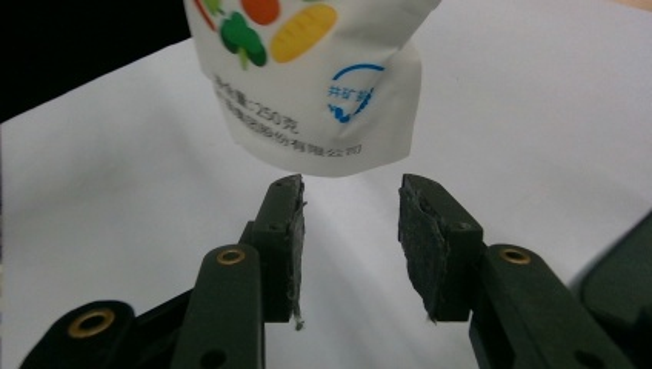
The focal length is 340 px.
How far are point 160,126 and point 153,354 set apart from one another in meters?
0.26

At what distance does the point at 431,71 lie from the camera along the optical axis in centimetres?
26.7

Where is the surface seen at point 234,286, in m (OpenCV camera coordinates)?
(-0.017, 0.019, 0.062)

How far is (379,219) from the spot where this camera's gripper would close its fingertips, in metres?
0.09

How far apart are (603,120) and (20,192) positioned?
421 mm

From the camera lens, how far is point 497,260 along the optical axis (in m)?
0.07

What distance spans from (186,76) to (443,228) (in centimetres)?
31.8

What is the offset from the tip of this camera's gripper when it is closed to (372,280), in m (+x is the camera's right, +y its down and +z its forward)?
(0.016, 0.043, 0.060)

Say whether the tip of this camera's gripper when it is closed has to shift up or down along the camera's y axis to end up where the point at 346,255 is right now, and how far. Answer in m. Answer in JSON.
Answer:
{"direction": "down", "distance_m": 0.033}

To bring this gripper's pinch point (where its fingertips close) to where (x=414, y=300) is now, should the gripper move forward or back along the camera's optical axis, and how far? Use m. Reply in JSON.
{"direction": "forward", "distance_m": 0.050}

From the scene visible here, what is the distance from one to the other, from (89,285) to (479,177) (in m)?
0.24

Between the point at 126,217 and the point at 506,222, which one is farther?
the point at 126,217

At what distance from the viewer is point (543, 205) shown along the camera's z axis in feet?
0.59

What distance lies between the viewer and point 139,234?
21.6cm

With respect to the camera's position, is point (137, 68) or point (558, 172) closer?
point (558, 172)

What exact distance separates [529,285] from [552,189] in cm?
15.4

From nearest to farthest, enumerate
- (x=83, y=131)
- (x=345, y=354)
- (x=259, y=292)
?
1. (x=259, y=292)
2. (x=345, y=354)
3. (x=83, y=131)

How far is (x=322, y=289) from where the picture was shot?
6.83 inches

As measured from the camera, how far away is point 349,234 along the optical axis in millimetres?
190

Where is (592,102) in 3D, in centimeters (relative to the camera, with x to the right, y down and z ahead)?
(17.8, -5.4, 22.0)

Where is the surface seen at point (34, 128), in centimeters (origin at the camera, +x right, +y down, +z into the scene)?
(-27.5, -5.3, 31.3)

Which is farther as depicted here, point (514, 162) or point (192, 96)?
point (192, 96)

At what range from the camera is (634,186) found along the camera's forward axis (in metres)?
0.18

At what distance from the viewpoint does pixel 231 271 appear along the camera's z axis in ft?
0.21

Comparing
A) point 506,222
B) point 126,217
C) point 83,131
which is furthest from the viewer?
point 83,131

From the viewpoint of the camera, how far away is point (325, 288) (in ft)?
0.57

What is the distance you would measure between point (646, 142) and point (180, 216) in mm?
288
